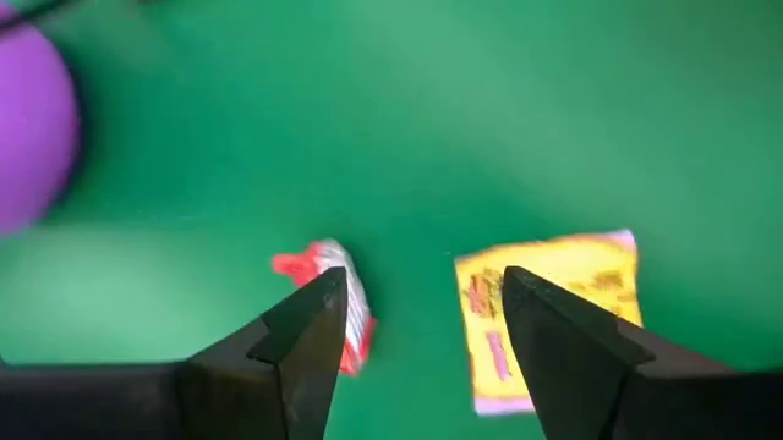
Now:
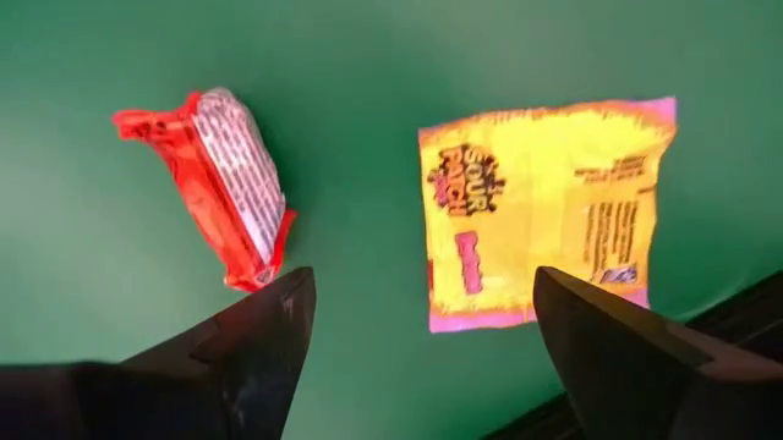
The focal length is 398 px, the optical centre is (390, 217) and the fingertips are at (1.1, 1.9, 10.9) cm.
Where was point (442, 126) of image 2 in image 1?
[470, 255]
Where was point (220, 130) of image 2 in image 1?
[329, 264]
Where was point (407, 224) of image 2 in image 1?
[451, 327]
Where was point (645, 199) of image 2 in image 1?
[625, 304]
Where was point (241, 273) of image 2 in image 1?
[341, 360]
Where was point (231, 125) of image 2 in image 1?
[336, 261]
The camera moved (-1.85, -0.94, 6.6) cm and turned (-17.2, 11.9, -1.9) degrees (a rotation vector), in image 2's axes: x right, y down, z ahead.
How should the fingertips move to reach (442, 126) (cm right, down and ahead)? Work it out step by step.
Same point in image 1: (470, 255)
Lens distortion: small
Corrected for the turn = (470, 255) rotated by (17.2, -11.9, 1.9) degrees = (387, 136)
Shift in x = 387 − 442 = -55 px
Pixels from centre = 387 − 390 = -3 px
Depth = (focal length × move right − pixels from centre × move ahead) ÷ shift = (398 × (-1.85) − (-3) × 6.6) ÷ (-55) = (-736.3 − (-19.8)) ÷ (-55) = -716.5 ÷ (-55) = 13.0 cm
Right of the camera = (x − centre x) × depth ÷ focal length = (442 − 390) × 13.0 ÷ 398 = 1.7 cm
Down from the camera = (y − centre y) × depth ÷ focal length = (126 − 217) × 13.0 ÷ 398 = -3.0 cm
From the fingertips = (right, down, depth) − fingertips = (1.7, -3.0, 13.0) − (1.1, 1.9, 10.9) = (0.6, -4.9, 2.1) cm
Would the fingertips close on that exact spot? no
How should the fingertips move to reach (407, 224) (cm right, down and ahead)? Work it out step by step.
Same point in image 1: (451, 327)
Lens distortion: small
Corrected for the turn = (451, 327) rotated by (17.2, -11.9, 1.9) degrees = (365, 205)
Shift in x = 365 − 407 = -42 px
Pixels from centre = 365 − 390 = -25 px
Depth = (focal length × move right − pixels from centre × move ahead) ÷ shift = (398 × (-1.85) − (-25) × 6.6) ÷ (-42) = (-736.3 − (-165)) ÷ (-42) = -571.3 ÷ (-42) = 13.6 cm
Right of the camera = (x − centre x) × depth ÷ focal length = (407 − 390) × 13.6 ÷ 398 = 0.6 cm
Down from the camera = (y − centre y) × depth ÷ focal length = (224 − 217) × 13.6 ÷ 398 = 0.2 cm
From the fingertips = (right, down, depth) − fingertips = (0.6, 0.2, 13.6) − (1.1, 1.9, 10.9) = (-0.5, -1.7, 2.7) cm
Would the fingertips close on that exact spot? no
